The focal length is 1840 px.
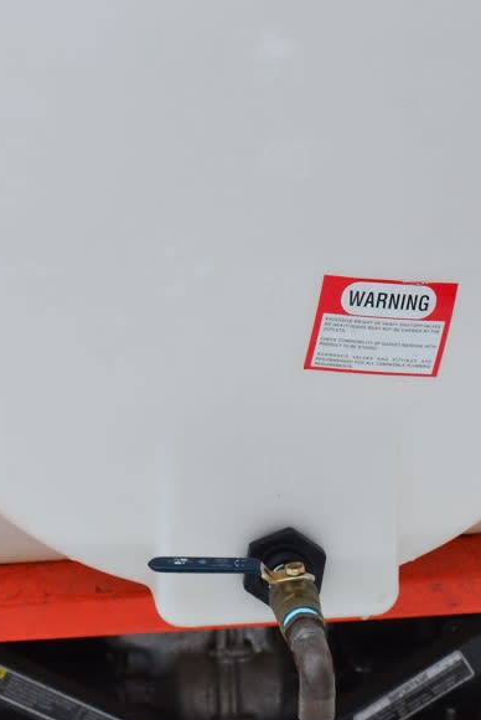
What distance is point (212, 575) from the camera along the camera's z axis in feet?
5.79

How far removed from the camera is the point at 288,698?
2.19 meters

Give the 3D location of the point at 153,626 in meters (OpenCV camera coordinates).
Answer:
(-0.09, 0.27, 1.87)

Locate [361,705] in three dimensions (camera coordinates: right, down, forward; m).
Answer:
(0.14, 0.39, 2.14)

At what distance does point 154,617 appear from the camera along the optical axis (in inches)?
73.6

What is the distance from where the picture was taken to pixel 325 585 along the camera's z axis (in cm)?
178

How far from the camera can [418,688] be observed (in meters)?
2.16

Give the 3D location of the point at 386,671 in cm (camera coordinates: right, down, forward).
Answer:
(17, 36, 215)

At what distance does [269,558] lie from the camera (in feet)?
5.71

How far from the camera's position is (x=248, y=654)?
2135 mm

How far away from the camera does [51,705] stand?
212 cm

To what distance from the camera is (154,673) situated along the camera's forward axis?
2214 millimetres
